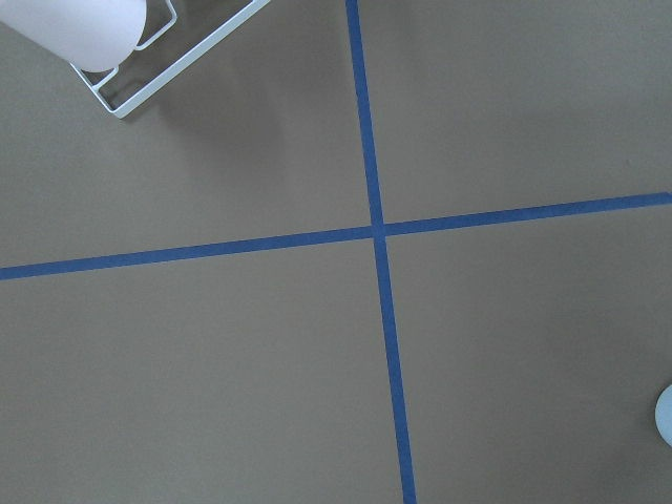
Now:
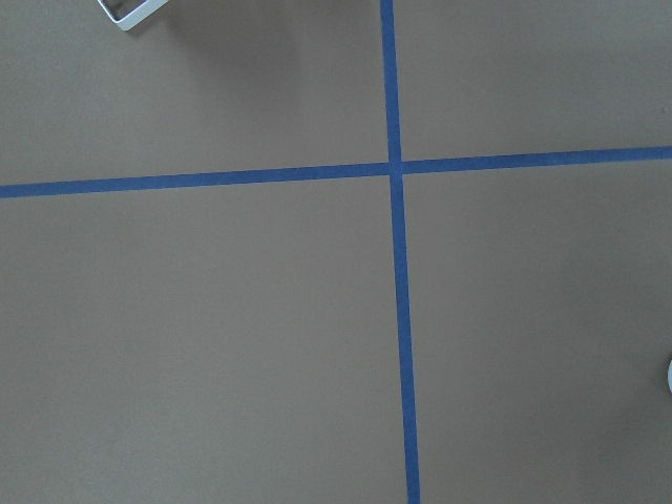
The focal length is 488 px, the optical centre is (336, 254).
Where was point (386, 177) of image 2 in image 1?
[370, 240]
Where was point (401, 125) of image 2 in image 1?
[381, 190]
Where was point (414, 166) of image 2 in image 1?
[395, 228]
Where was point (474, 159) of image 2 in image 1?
[451, 218]
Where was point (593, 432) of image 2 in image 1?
[588, 477]
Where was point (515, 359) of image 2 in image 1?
[505, 409]
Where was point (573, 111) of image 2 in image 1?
[543, 168]
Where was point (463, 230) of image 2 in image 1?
[446, 286]
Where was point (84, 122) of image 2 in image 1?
[84, 204]
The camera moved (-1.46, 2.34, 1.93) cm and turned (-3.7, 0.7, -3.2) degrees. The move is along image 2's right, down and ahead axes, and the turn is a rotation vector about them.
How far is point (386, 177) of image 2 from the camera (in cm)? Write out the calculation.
In image 1: (370, 240)
Lens distortion: small
Corrected for the turn = (370, 240) rotated by (3.7, -0.7, 3.2) degrees = (366, 210)
Shift in y = 210 − 177 = 33 px
Pixels from centre = 210 − 254 = -44 px
Depth = (focal length × move down − pixels from centre × move ahead) / shift = (488 × 2.34 − (-44) × 1.93) / 33 = (1141.92 − (-84.92)) / 33 = 1226.84 / 33 = 37.2 cm
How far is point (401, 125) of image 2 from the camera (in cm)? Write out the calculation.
In image 1: (381, 190)
Lens distortion: small
Corrected for the turn = (381, 190) rotated by (3.7, -0.7, 3.2) degrees = (380, 160)
Shift in y = 160 − 125 = 35 px
Pixels from centre = 160 − 254 = -94 px
Depth = (focal length × move down − pixels from centre × move ahead) / shift = (488 × 2.34 − (-94) × 1.93) / 35 = (1141.92 − (-181.42)) / 35 = 1323.34 / 35 = 37.8 cm
